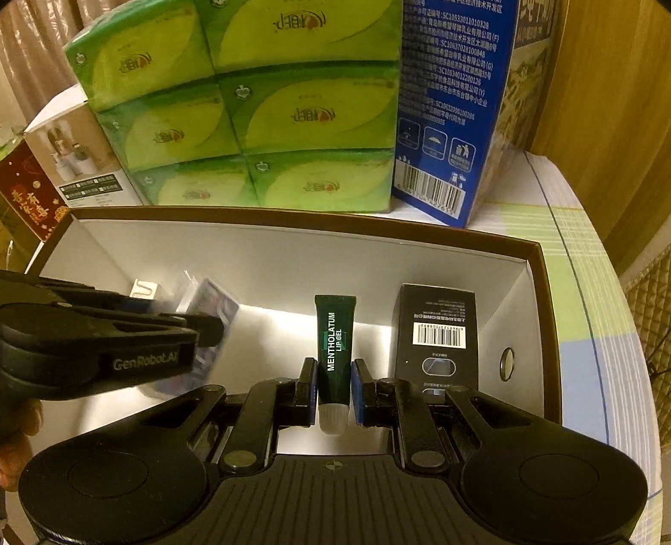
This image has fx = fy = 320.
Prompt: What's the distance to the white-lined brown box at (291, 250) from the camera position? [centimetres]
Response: About 18.7 cm

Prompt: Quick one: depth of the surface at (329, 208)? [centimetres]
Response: About 32.1 cm

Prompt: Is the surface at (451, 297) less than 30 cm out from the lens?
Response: Yes

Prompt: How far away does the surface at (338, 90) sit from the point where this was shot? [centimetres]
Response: About 20.9 cm

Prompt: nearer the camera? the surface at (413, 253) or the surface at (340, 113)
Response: The surface at (413, 253)

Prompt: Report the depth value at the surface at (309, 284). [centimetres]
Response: About 21.6 cm

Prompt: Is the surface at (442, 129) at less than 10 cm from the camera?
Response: No

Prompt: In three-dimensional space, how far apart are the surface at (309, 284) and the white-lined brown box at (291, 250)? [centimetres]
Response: About 3.7 cm

